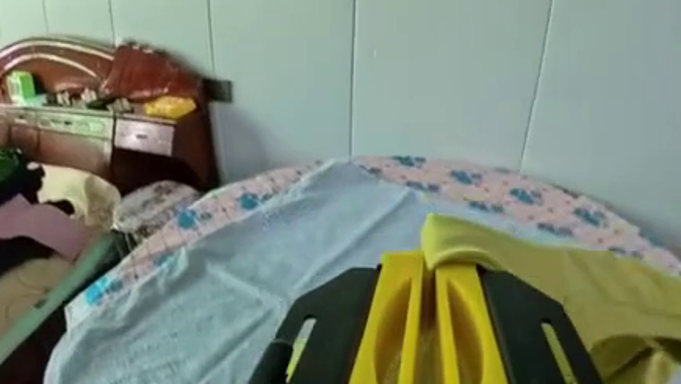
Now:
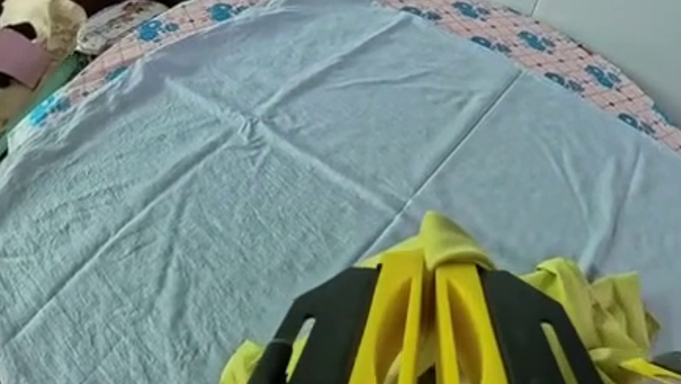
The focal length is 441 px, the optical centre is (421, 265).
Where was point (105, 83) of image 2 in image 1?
[154, 268]
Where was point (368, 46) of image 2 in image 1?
[380, 224]
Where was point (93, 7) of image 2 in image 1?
[126, 187]
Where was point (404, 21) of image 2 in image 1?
[408, 196]
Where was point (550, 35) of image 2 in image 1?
[537, 187]
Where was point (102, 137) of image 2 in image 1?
[156, 317]
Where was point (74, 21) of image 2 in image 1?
[109, 199]
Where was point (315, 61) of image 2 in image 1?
[336, 243]
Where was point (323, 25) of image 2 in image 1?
[339, 208]
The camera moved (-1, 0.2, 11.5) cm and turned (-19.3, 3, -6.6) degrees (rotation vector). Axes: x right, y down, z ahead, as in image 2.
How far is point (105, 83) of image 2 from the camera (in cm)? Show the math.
Same point in image 1: (154, 268)
Lens distortion: too large to triangulate
Depth ~ 72.3 cm
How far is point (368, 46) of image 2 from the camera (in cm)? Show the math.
Same point in image 1: (380, 224)
Lens distortion: too large to triangulate
Depth ~ 94.4 cm
